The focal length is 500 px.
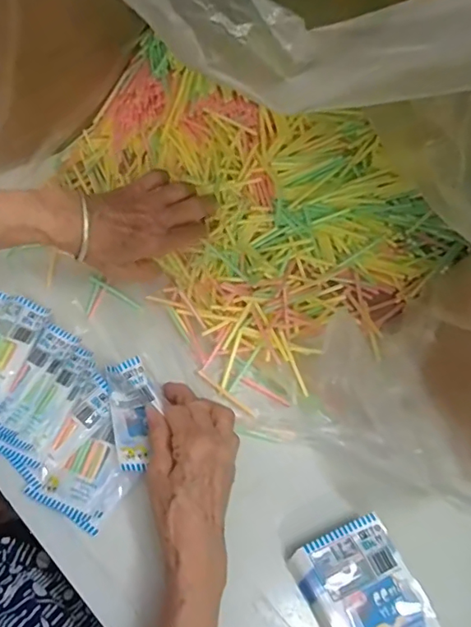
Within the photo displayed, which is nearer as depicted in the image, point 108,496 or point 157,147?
point 108,496

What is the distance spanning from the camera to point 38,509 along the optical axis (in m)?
0.376

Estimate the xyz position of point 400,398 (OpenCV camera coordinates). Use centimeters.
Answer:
(12.9, 7.1, 42.8)

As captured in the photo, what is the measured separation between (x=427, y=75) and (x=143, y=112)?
15.30 inches

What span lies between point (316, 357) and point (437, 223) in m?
0.165

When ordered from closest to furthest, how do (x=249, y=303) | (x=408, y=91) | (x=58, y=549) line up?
(x=408, y=91) < (x=58, y=549) < (x=249, y=303)

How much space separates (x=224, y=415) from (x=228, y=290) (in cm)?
12.3

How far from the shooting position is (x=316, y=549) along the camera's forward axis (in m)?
0.388

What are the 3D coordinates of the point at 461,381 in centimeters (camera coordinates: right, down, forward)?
(15.4, 4.9, 38.0)

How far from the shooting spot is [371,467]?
431 mm

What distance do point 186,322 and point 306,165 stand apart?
198 millimetres

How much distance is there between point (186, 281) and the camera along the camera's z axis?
19.35 inches

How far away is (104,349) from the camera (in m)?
0.451

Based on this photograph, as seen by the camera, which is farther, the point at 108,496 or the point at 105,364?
the point at 105,364

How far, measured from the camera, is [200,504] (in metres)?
0.349

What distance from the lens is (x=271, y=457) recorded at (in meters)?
0.435

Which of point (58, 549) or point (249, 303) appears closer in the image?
point (58, 549)

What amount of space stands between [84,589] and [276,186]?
406mm

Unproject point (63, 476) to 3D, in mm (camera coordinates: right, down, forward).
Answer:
(-139, 132, 379)

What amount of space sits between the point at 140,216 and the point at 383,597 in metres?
0.357

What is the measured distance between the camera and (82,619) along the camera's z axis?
0.427m

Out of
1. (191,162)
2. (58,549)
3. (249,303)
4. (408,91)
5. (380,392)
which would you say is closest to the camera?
(408,91)

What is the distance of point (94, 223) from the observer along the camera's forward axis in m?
0.410
